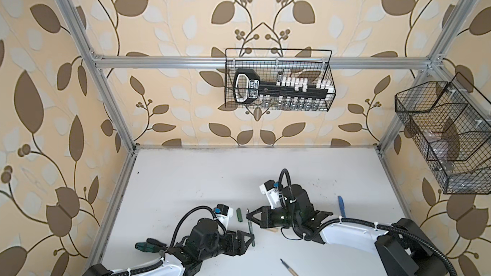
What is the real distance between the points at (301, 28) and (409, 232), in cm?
69.6
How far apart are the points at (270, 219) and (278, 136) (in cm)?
53.3
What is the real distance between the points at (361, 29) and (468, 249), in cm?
76.2
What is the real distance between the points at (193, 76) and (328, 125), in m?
0.611
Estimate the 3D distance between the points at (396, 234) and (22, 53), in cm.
97.3
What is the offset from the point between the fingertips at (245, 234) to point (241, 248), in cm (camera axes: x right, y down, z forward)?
-1.3, 1.8, -9.6
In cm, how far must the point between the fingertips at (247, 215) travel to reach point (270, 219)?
10.8
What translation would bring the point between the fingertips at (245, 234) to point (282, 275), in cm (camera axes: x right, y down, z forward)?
12.1, 13.6, 0.8
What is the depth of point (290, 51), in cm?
90.6
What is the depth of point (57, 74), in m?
0.786
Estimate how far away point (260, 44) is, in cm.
89.8
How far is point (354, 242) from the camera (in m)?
0.567
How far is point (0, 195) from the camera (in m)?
0.603
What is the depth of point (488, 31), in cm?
73.2
